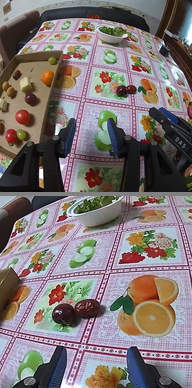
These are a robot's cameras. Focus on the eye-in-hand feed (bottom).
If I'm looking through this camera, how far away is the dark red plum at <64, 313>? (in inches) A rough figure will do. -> 8 inches
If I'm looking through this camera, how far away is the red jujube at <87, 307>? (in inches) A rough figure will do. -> 8 inches
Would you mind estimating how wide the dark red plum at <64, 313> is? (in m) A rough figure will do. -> 0.03 meters
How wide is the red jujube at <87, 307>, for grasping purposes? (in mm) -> 31 millimeters
